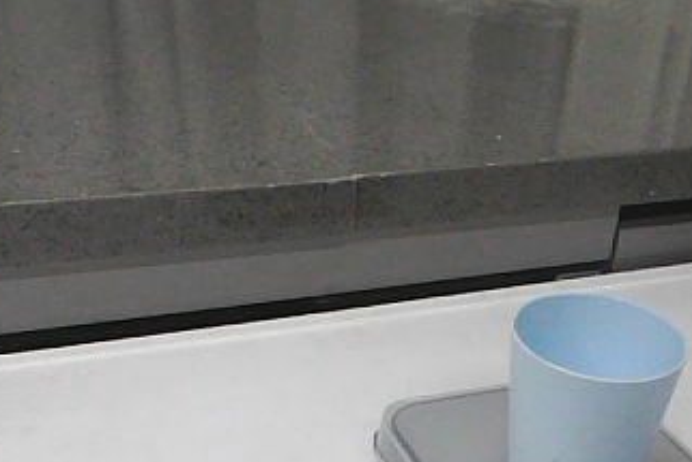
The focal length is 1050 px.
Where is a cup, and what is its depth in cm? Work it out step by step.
Location: (592, 437)
Edges: (509, 400), (664, 412)
Span in pixels = √((664 - 509)² + (412 - 400)²) = 155 px
True span ≈ 6.7 cm
Depth = focal length × true span / span in pixels = 1050 × 6.7 / 155 = 45.4 cm
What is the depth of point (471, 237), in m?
0.72
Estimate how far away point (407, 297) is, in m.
0.73
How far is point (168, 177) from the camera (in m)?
0.63
